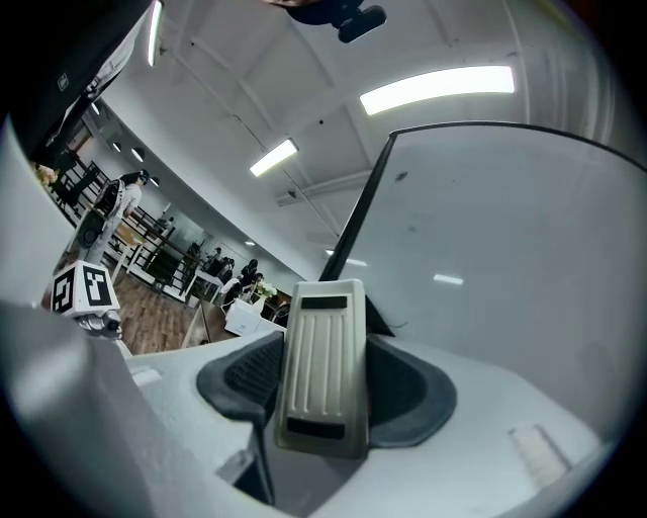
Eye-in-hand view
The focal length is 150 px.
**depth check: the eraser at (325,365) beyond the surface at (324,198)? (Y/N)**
N

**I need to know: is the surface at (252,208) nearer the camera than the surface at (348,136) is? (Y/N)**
N

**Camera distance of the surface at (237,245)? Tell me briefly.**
Estimated at 4.85m.

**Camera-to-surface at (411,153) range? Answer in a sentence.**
It's 0.21m away.

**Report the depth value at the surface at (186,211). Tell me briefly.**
Approximately 3.66m.

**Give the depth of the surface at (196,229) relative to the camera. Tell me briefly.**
Approximately 4.14m.

